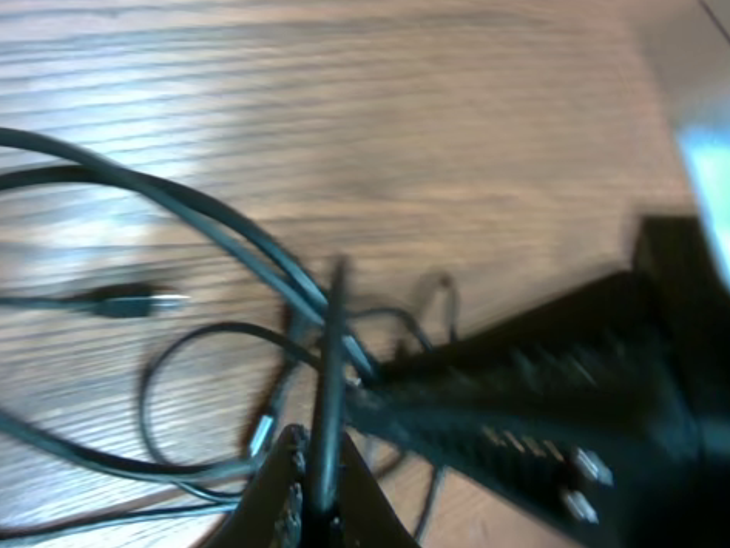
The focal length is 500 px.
Query: How much distance lies between the spot at pixel (432, 33) and the spot at pixel (175, 249), point to point?
A) 3.6 centimeters
B) 6.5 centimeters
C) 21.2 centimeters
D) 11.8 centimeters
Result: C
Query: Looking at this photo, what's the depth of the spot at pixel (465, 372)?
A) 12.9 centimeters
B) 8.6 centimeters
Result: A
Query: If you measured from the camera, would the spot at pixel (627, 36) or the spot at pixel (175, 249) be closer?
A) the spot at pixel (627, 36)
B) the spot at pixel (175, 249)
Result: B
Query: What depth does the camera see the spot at pixel (432, 33) at?
A) 32.2 centimeters
B) 72.1 centimeters
C) 48.1 centimeters
Result: A
Query: Measure the spot at pixel (516, 471) to the spot at pixel (627, 36), straight line.
A) 73.8 centimeters
B) 44.3 centimeters
Result: B
Query: Please give distance of the spot at pixel (485, 108) from the spot at pixel (465, 372).
A) 27.2 centimeters
B) 53.1 centimeters
Result: A
